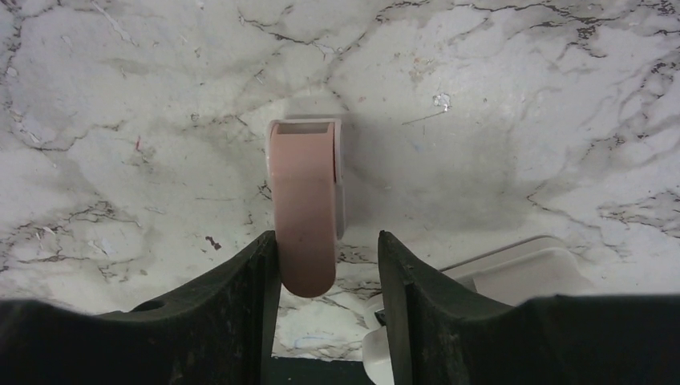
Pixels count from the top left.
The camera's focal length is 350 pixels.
### What's the camera's distance to the pink stapler seen at <303, 208>? Tell me briefly.
The depth of the pink stapler seen at <303, 208> is 12.6 centimetres.

### Tell me how far into the scene pixel <198, 285> sits, measured from the camera. Tell me briefly.
The camera sees pixel <198, 285> at a depth of 8.7 centimetres.

### I want to know how far pixel <339, 173> is from the camera. Tell me briefly.
Relative to the camera, pixel <339, 173> sits at a depth of 12.7 centimetres.

### If I'm looking through this camera, how far away is pixel <319, 265>? Tell me briefly.
From where the picture was taken, pixel <319, 265> is about 13.5 centimetres away.

